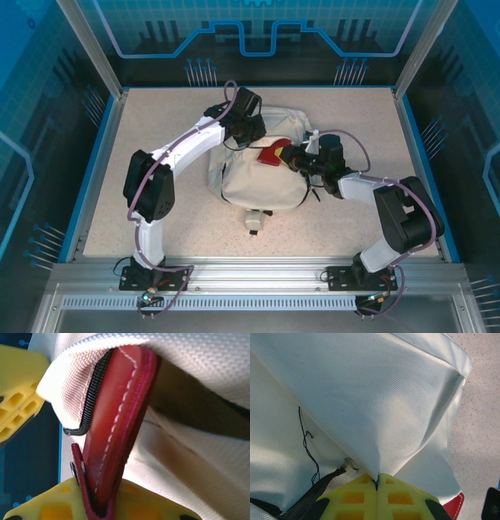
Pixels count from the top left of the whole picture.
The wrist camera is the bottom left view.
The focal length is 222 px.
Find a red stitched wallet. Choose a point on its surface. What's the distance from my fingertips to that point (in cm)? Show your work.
Where the fingertips would meet: at (100, 491), depth ≈ 9.3 cm
Red stitched wallet: at (115, 413), depth ≈ 5.9 cm
Forward = object depth - fingertip depth = 5.9 - 9.3 = -3.4 cm
Right of the fingertips ≈ 0.4 cm
Down from the fingertips ≈ -3.4 cm
Total distance = √(forward² + right² + down²) = √((-3.4)² + 0.4² + (-3.4)²) = 4.8 cm
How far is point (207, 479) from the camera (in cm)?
8.4
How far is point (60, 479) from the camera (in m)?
0.721
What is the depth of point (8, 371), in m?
0.118
